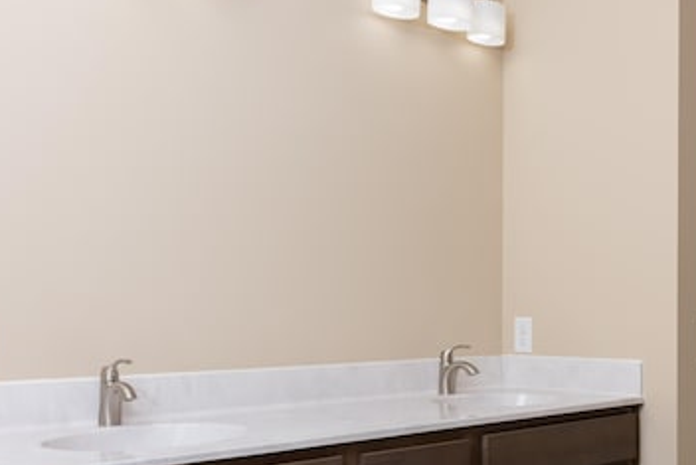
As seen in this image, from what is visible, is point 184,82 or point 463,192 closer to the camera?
point 184,82

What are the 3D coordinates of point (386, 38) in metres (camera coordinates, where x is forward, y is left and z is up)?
(2.62, -0.12, 0.59)

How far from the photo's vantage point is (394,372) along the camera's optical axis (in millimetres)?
2531

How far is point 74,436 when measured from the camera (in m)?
1.82

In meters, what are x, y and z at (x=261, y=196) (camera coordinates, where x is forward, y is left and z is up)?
(2.30, 0.23, 0.09)

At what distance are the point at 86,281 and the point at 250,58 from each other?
2.45ft

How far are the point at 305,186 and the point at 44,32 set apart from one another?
0.77 meters

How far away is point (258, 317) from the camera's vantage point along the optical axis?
7.43ft

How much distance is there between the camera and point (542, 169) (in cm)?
278

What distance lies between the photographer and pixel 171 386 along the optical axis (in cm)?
208

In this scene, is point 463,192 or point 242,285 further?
point 463,192

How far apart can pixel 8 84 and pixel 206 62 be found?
50 cm

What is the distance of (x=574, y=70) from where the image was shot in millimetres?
2708

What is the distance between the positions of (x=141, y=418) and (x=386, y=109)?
1176mm

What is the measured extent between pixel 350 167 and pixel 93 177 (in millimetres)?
769

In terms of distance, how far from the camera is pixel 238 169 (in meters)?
2.27

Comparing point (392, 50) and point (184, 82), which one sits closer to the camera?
point (184, 82)

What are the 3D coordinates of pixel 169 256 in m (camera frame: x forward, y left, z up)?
(2.13, 0.44, -0.06)

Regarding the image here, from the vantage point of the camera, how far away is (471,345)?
2741 mm

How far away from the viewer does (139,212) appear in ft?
6.86

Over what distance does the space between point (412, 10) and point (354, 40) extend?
0.19m
